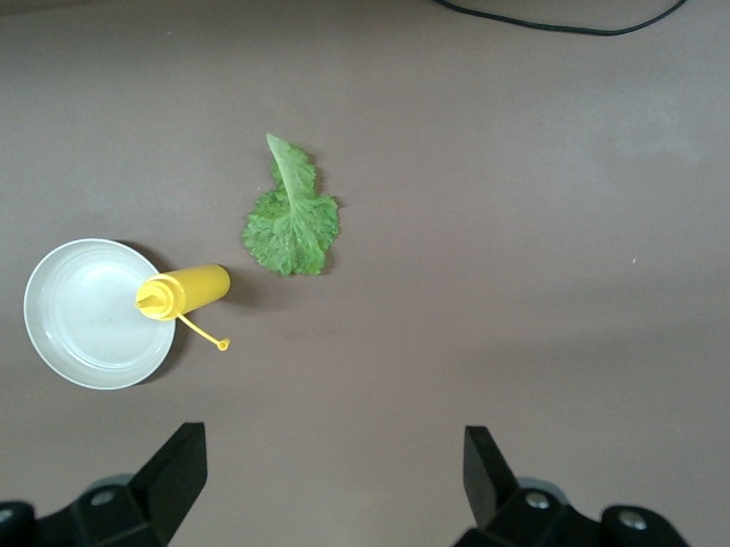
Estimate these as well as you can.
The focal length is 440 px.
Input: What's the left-right and up-down distance between where the gripper is pointing and the leaf at <292, 227> (m)?
Output: left 0.078, then up 0.074
Input: Report the yellow squeeze bottle at <168, 295>'s offset above or below the gripper's aim line in the tool frame. Use m.
Output: up 0.010
Input: The gripper needs to line up with the yellow squeeze bottle at <168, 295>; what side-to-side move does that take (m)?
Output: left 0.179
